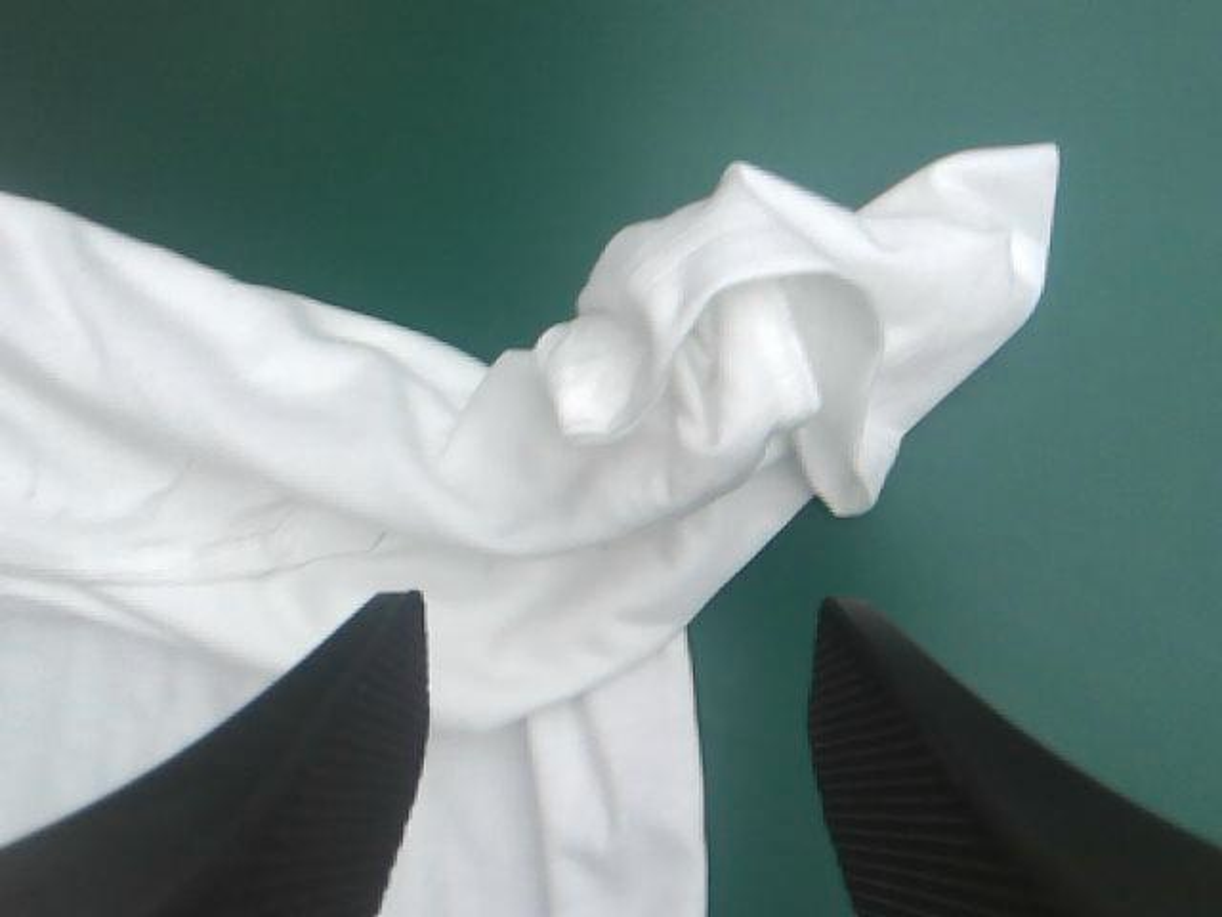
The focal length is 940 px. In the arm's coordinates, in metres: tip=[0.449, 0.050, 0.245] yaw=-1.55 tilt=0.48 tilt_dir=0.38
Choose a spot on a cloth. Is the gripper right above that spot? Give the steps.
Cloth: at (235, 459)
Spot straight below the gripper: (706, 569)
Gap right in the picture: about -0.139 m
Gap up in the picture: about 0.030 m
Picture right, in the arm's axes = (cos(yaw), sin(yaw)) = (cos(-1.55), sin(-1.55)) = (0.021, -1.000)
Picture up, in the arm's axes = (-sin(yaw), cos(yaw)) = (1.000, 0.021)
Move = gap right * picture right + gap up * picture up = -0.139 * (0.021, -1.000) + 0.030 * (1.000, 0.021) = (0.027, 0.140) m
Goal = tip + move = (0.449, 0.050) + (0.027, 0.140) = (0.476, 0.190) m
Length of the move = sqrt(0.027^2 + 0.140^2) = 0.143 m
Lined up (within 0.02 m)? 0.143 >= 0.02, so no
